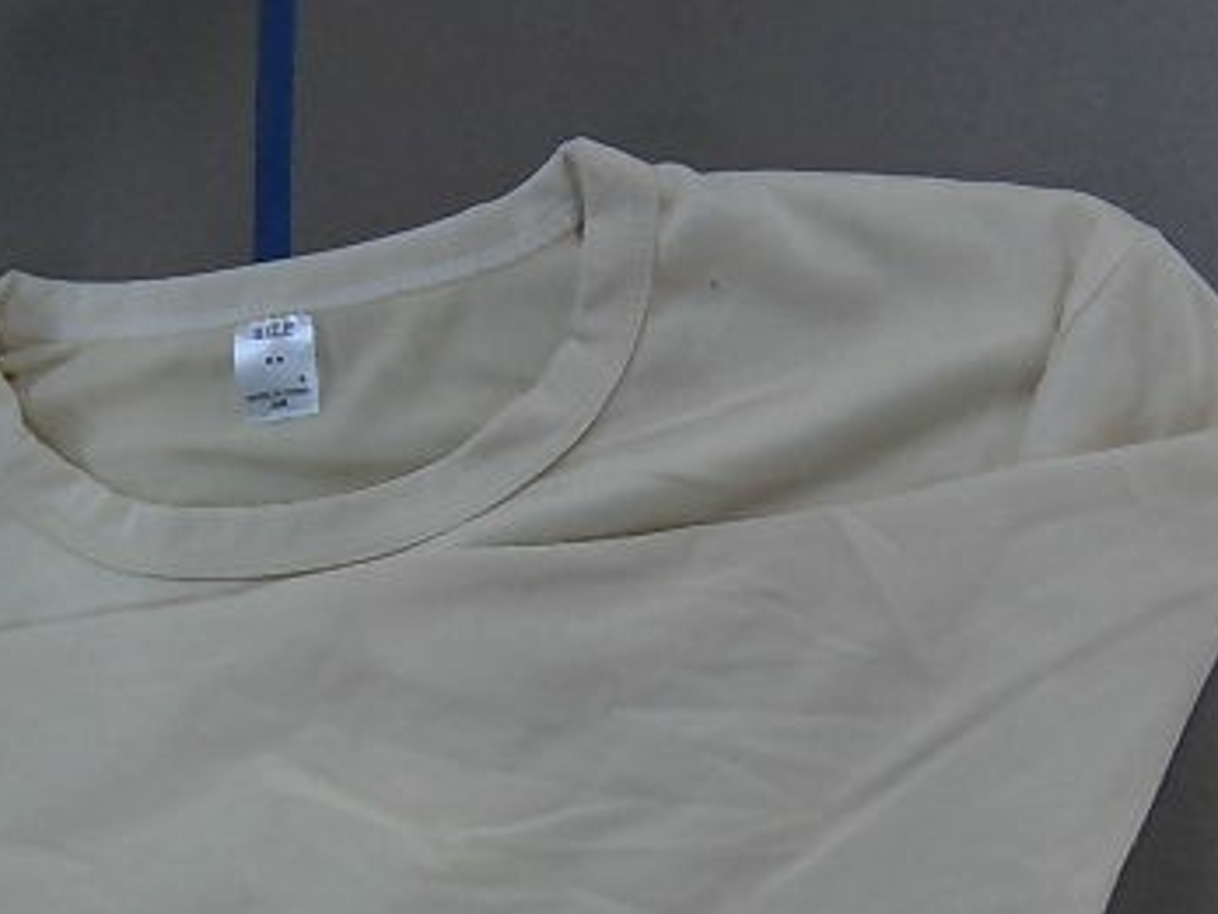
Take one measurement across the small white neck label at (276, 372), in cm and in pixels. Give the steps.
True size ≈ 2.6 cm
Edges: (271, 315), (280, 416)
Size in pixels = √((280 − 271)² + (416 − 315)²) = 101 px
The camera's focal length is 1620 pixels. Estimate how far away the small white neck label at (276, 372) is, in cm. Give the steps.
Depth = focal length × true size ÷ size in pixels = 1620 × 2.6 ÷ 101 = 41.7 cm
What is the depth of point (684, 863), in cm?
35.5
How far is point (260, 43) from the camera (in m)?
0.416
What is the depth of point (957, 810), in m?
0.336
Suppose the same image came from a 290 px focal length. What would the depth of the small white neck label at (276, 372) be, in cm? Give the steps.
Depth = focal length × true size ÷ size in pixels = 290 × 2.6 ÷ 101 = 7.5 cm
